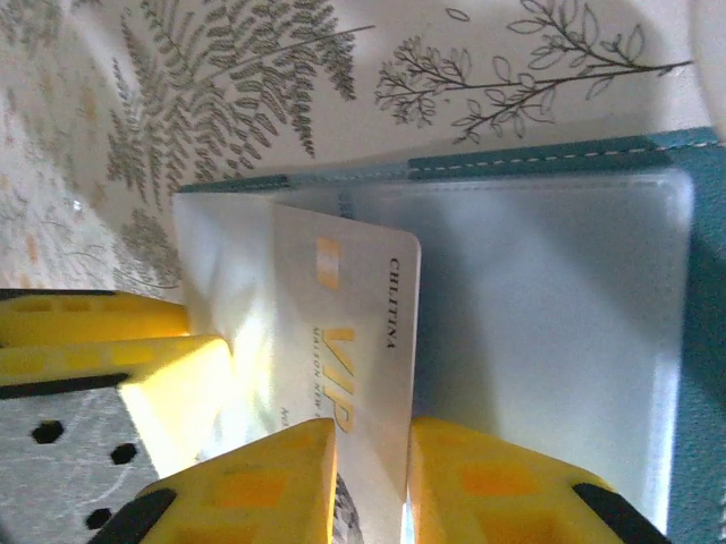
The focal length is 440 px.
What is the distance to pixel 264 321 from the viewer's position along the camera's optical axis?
0.125 meters

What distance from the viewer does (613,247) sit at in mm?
75

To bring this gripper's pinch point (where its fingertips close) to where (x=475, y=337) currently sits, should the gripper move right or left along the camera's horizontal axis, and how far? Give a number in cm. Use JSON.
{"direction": "right", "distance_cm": 2.2}

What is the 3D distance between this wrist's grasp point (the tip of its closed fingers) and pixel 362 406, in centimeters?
0.7

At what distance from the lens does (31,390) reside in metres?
0.093

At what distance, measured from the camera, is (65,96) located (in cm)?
22.6

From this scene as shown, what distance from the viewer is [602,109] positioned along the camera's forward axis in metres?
0.073

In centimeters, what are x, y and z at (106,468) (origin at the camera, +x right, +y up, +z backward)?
(-6.0, -4.5, -10.1)

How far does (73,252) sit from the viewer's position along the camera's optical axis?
0.850 ft

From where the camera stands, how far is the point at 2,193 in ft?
1.130

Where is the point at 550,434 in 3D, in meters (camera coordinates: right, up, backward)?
(0.036, -0.032, -0.086)

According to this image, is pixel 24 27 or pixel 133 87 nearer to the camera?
pixel 133 87

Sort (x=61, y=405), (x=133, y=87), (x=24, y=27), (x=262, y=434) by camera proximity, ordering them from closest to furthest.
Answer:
(x=61, y=405) < (x=262, y=434) < (x=133, y=87) < (x=24, y=27)

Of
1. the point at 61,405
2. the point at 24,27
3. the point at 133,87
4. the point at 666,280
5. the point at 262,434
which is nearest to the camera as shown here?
the point at 666,280

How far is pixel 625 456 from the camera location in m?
0.079

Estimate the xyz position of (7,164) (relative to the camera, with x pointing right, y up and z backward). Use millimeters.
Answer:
(-263, 78, -321)

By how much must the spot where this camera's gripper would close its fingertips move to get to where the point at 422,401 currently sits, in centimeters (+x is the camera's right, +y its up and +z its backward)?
(1.2, 0.5, -0.9)

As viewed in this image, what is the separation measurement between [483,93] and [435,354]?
2.17 inches

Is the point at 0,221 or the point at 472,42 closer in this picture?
the point at 472,42

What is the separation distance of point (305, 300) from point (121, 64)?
0.473ft

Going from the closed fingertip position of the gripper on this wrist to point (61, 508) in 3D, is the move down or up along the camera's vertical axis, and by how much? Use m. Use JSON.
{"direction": "down", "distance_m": 0.017}

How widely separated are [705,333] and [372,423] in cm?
6.3

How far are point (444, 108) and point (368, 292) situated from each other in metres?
0.041

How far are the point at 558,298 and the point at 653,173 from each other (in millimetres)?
26

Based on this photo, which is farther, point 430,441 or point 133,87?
point 133,87

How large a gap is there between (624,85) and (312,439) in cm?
8.0

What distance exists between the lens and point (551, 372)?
84mm
